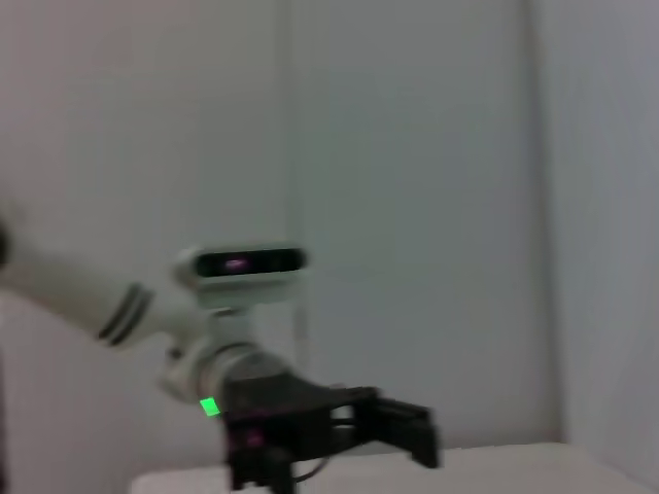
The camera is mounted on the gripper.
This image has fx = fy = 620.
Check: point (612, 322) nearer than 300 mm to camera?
no

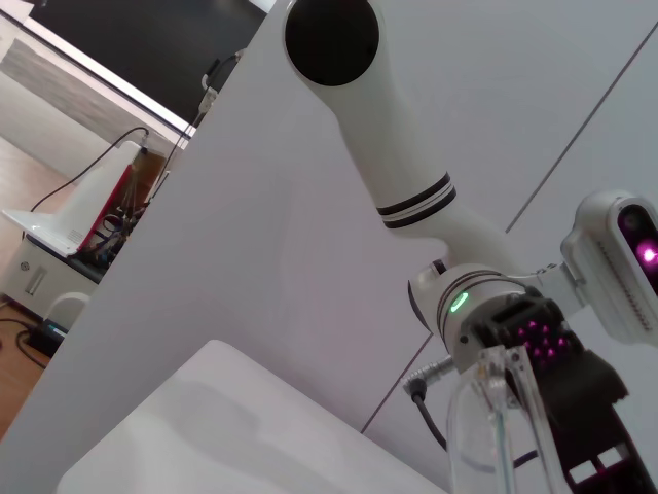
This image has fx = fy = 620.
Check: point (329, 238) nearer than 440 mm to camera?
no

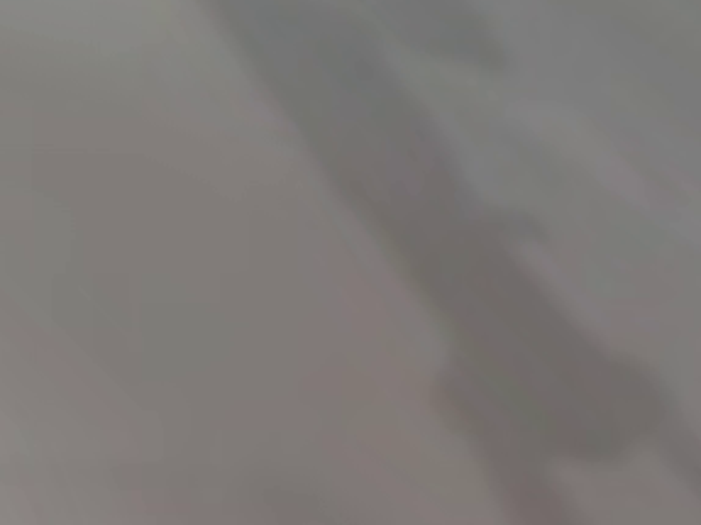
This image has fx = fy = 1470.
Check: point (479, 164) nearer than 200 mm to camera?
no

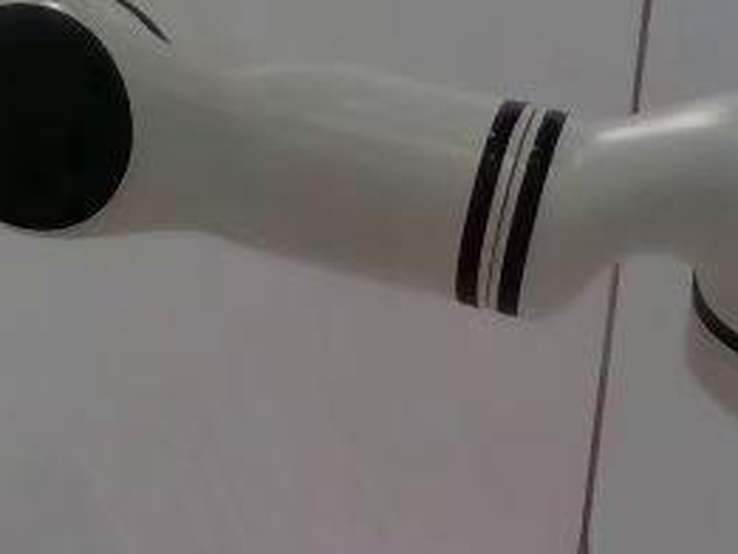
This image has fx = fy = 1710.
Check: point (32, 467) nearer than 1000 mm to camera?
yes

